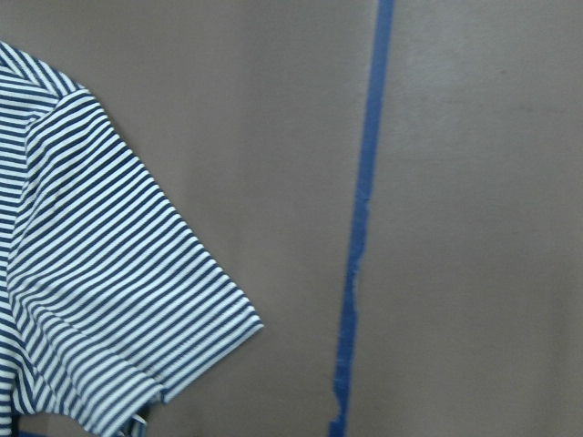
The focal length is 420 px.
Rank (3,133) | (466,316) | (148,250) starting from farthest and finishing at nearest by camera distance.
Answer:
(3,133)
(148,250)
(466,316)

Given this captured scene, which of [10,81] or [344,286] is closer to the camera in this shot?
[344,286]

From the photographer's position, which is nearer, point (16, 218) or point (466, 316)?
point (466, 316)

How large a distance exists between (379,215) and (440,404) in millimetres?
113

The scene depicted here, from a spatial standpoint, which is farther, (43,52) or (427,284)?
(43,52)

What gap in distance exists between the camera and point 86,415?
248mm

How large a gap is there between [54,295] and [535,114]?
12.63 inches

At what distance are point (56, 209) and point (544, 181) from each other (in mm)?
306

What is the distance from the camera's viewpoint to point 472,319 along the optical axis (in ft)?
0.80

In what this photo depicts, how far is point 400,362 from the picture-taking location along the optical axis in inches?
9.58

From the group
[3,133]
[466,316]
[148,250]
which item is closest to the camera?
[466,316]

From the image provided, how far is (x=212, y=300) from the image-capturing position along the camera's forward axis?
10.20 inches

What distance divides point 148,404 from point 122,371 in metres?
0.03

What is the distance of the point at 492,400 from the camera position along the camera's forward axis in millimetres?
235

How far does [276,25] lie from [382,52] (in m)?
0.07

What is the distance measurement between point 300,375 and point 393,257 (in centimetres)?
8.9

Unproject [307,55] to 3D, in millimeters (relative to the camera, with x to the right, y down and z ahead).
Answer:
(10, -106, 278)

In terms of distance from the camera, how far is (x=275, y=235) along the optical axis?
0.26 m

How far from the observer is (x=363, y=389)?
0.24 m

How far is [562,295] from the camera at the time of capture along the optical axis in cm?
23.9

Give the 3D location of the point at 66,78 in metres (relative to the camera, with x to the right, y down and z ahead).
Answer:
(-0.155, -0.095, 0.288)

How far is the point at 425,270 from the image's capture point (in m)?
0.25

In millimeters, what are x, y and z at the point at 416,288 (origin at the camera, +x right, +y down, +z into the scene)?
(73, 42, 248)
